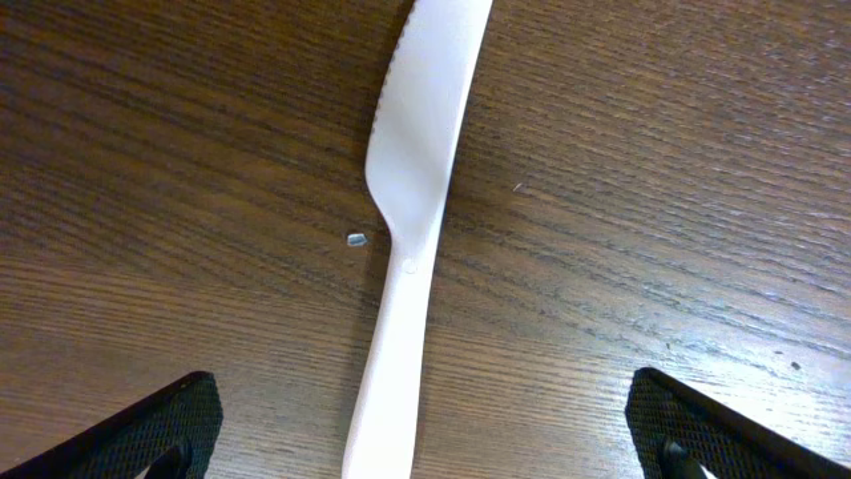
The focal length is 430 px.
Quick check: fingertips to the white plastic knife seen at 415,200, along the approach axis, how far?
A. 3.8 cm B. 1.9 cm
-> A. 3.8 cm
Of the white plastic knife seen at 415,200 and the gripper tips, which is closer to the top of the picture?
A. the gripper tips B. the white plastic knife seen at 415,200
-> B. the white plastic knife seen at 415,200
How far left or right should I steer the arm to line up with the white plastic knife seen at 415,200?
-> Left by 0.2 cm
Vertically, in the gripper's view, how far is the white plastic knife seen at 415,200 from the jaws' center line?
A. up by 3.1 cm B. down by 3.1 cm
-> A. up by 3.1 cm
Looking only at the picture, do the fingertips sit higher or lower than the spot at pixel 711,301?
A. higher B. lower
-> B. lower
